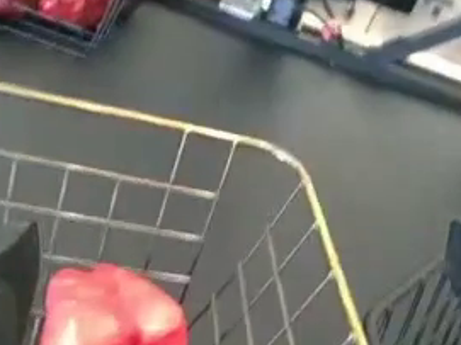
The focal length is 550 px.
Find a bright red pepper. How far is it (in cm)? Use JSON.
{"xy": [114, 330], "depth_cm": 24.0}
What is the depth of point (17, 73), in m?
0.487
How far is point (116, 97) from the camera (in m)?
0.503
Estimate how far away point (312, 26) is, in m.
0.798
